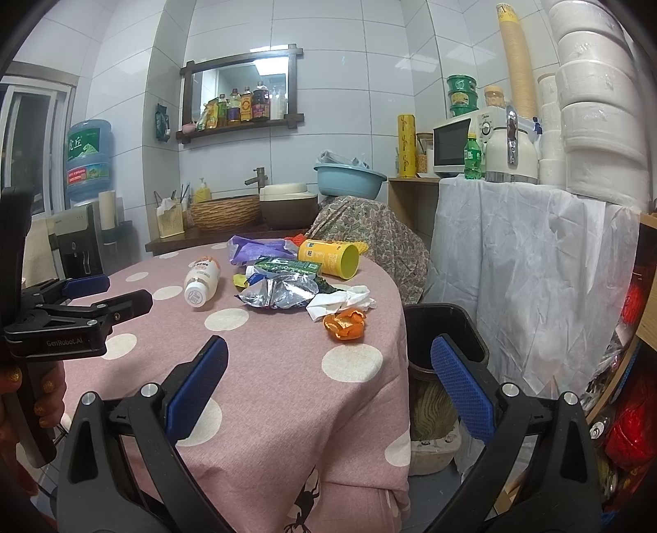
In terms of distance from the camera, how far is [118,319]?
120 mm

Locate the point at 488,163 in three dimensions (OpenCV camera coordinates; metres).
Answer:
(0.459, -0.292, 0.583)

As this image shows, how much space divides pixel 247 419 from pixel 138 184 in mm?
1250

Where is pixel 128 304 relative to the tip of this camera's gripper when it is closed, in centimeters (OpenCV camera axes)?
(-13.8, -0.9, 0.1)

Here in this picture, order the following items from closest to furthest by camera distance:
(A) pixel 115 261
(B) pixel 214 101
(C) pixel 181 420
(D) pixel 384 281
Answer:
(C) pixel 181 420 → (D) pixel 384 281 → (A) pixel 115 261 → (B) pixel 214 101

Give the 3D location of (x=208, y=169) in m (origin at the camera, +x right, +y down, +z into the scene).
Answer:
(-0.730, -0.569, 1.318)

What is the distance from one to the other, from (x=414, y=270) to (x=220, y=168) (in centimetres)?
122.2

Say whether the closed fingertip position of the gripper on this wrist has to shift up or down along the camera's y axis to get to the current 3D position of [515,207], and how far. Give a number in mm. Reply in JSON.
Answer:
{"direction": "up", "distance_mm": 174}

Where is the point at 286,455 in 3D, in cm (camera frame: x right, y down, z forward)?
(-3.7, 16.4, 16.8)

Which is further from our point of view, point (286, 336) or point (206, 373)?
point (286, 336)

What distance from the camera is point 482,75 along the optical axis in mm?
883

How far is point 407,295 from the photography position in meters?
1.133

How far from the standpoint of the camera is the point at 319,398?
217mm

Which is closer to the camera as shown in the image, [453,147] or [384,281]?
[384,281]

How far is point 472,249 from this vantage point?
66.4cm

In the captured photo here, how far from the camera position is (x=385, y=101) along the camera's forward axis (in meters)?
1.291

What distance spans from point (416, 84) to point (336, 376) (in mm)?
1646

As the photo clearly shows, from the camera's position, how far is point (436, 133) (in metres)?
0.988

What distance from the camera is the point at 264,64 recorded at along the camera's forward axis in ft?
3.752

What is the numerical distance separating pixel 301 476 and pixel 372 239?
3.112ft

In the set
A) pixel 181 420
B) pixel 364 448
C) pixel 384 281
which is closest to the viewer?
pixel 181 420

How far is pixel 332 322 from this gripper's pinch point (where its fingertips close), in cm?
18.7

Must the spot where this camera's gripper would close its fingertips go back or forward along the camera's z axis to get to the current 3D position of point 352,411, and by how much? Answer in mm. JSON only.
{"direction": "forward", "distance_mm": 99}

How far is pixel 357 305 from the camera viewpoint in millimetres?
359

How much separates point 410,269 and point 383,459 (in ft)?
3.052

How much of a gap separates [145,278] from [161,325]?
29.1 centimetres
